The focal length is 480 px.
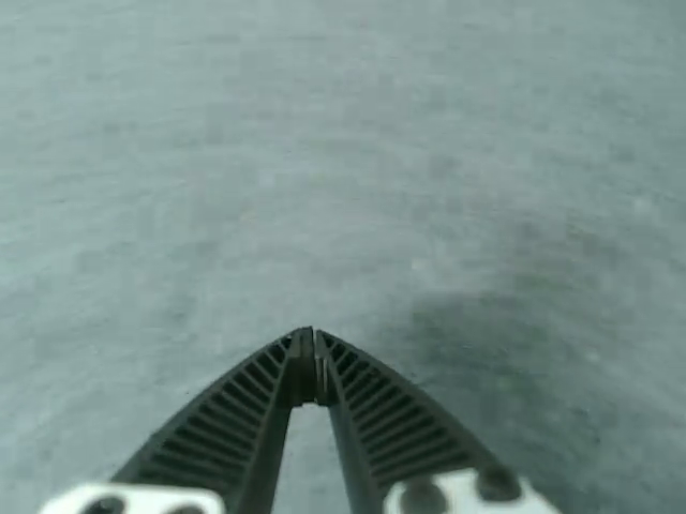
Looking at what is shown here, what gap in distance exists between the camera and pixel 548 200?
0.24 metres

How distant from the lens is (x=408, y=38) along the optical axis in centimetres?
31.6

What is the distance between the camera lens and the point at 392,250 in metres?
0.24

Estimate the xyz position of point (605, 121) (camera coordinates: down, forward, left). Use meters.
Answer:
(-0.073, 0.260, -0.141)

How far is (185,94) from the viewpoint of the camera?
1.064 feet

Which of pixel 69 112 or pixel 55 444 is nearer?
pixel 55 444

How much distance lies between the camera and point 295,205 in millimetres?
266

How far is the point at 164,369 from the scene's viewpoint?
23.1 centimetres

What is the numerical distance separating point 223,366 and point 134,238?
3.85 inches

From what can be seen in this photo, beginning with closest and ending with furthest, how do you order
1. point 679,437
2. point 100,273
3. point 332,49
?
point 679,437 < point 100,273 < point 332,49

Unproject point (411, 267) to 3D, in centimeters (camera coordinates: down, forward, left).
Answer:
(0.4, 23.6, -3.4)

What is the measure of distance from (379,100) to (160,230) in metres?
0.15

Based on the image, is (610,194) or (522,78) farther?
(522,78)

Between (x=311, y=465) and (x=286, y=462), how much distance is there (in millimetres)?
11

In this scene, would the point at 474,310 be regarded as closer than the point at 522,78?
Yes

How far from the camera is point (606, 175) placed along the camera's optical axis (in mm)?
243

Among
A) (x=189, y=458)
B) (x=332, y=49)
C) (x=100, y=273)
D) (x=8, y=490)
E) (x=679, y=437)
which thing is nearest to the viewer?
(x=189, y=458)

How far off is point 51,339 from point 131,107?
0.534 ft

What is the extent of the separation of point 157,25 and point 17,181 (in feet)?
0.51

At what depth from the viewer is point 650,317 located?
207mm

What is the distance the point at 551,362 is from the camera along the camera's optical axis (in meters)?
0.20

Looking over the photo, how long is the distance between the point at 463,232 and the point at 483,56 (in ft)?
0.42

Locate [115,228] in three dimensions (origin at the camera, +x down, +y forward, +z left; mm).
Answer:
(-17, 278, 129)
